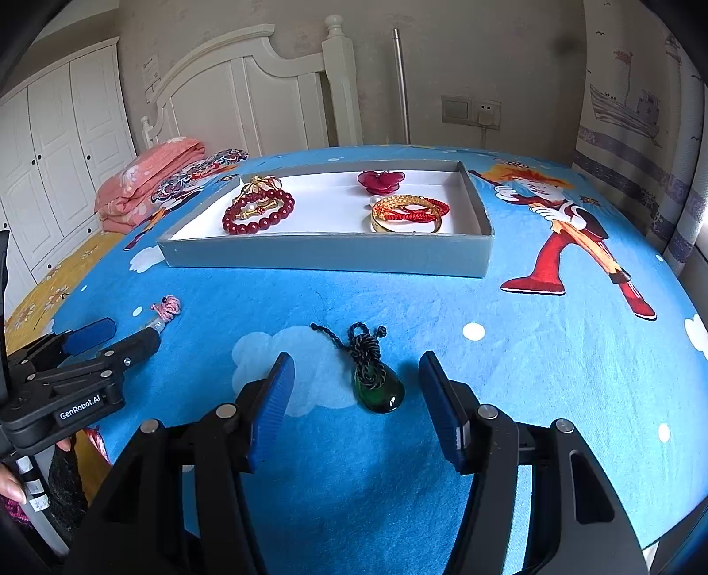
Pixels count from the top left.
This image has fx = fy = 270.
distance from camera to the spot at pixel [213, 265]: 21 centimeters
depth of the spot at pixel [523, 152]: 60 centimeters
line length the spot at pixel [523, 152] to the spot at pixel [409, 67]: 41 centimeters
